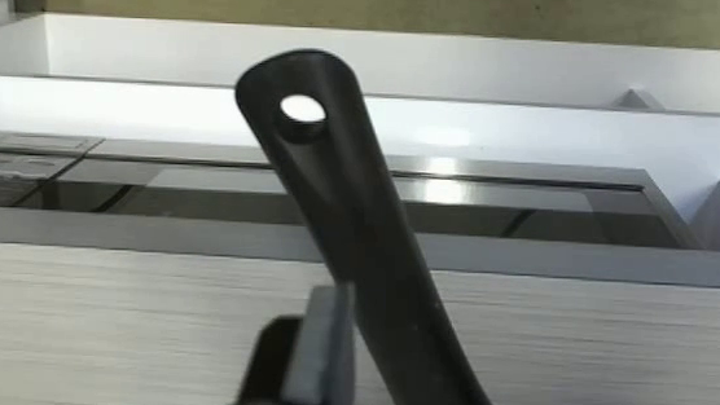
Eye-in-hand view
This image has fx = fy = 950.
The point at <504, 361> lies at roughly 0.356 m from the camera.
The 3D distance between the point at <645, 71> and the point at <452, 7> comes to 0.260 m.
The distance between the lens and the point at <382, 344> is 0.267 m.
